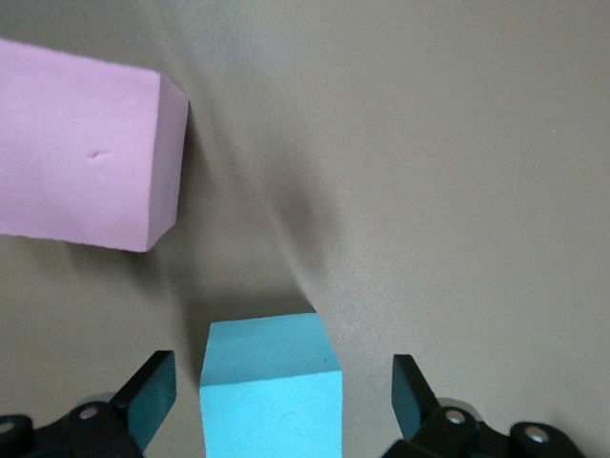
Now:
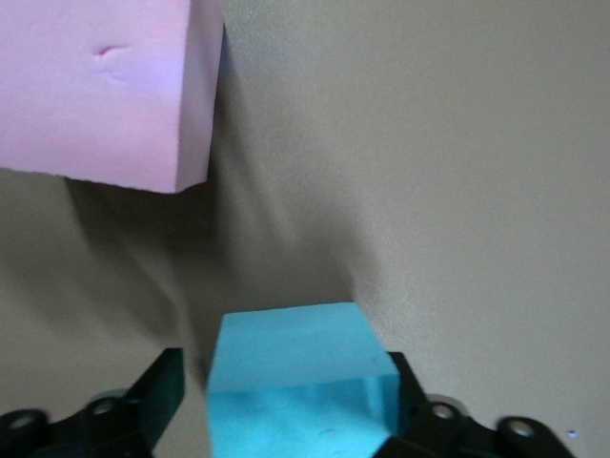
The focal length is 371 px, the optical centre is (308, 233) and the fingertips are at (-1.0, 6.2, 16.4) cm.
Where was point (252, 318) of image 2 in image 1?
[233, 326]
